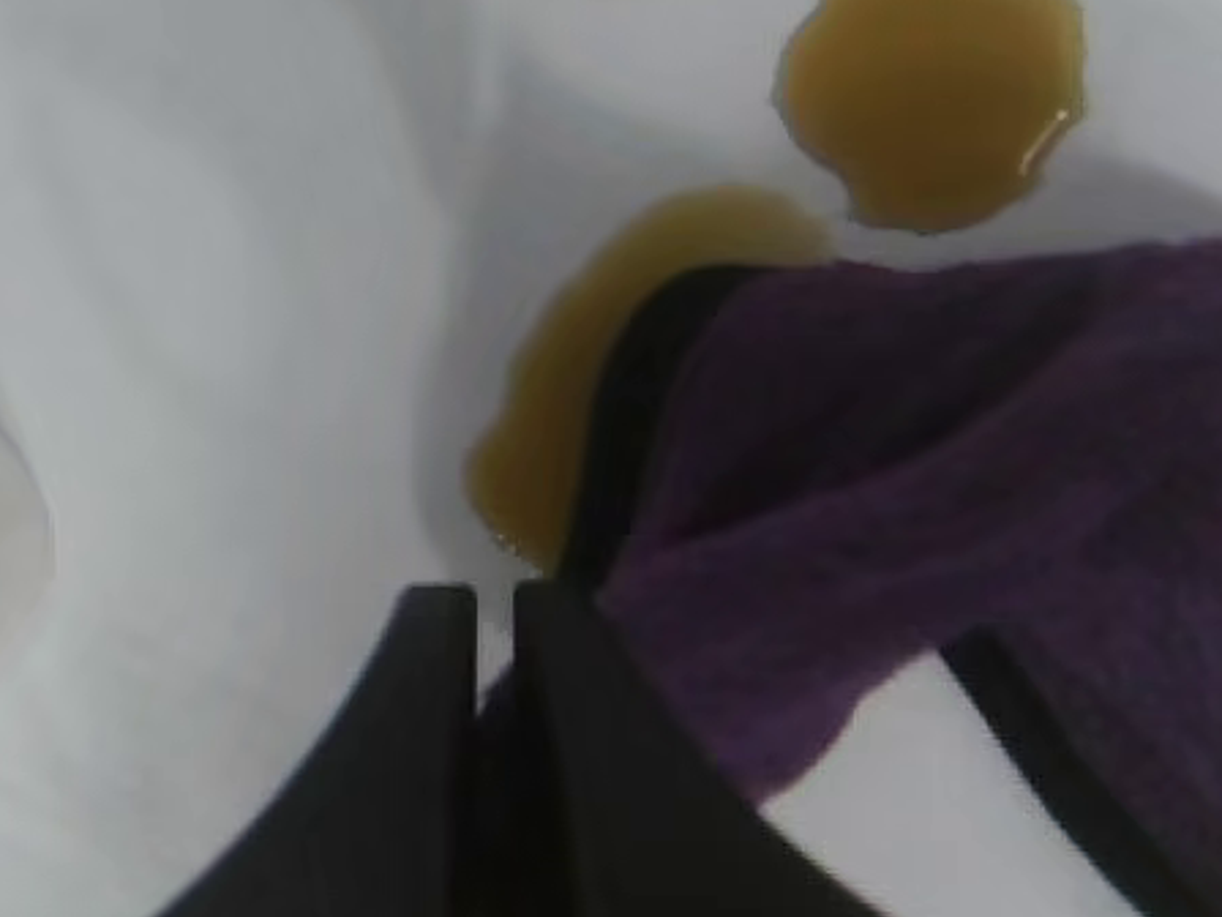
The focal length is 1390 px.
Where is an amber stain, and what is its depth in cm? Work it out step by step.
Position in the image: (931, 85)
Edge pixels: (814, 15), (1045, 154)
Apparent span = √((1045 - 814)² + (154 - 15)²) = 270 px
Real span ≈ 2.9 cm
Depth = focal length · real span / apparent span = 1390 · 2.9 / 270 = 14.9 cm
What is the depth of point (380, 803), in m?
0.08
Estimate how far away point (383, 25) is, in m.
0.18
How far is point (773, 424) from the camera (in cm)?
15.9
